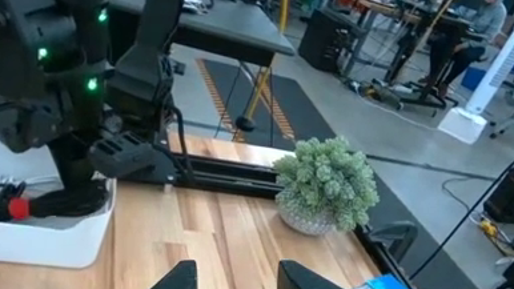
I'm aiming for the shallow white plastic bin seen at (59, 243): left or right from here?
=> left
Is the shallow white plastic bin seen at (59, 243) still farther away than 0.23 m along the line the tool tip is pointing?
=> yes
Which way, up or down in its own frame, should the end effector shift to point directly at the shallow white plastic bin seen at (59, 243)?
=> down
